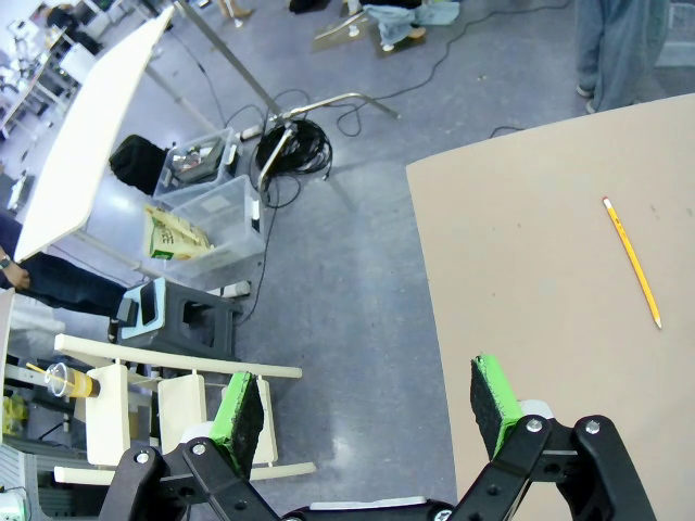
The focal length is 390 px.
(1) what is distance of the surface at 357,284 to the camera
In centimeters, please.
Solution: It's about 158.3 centimeters away.
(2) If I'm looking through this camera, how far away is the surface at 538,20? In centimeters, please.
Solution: Maybe 166.1 centimeters.
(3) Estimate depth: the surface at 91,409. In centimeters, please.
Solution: The surface at 91,409 sits about 100.2 centimeters away.
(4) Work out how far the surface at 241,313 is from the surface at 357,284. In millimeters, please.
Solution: The distance is about 593 millimeters.
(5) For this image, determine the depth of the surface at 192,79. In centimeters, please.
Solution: Close to 291.1 centimeters.
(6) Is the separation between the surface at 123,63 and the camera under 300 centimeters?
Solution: Yes.
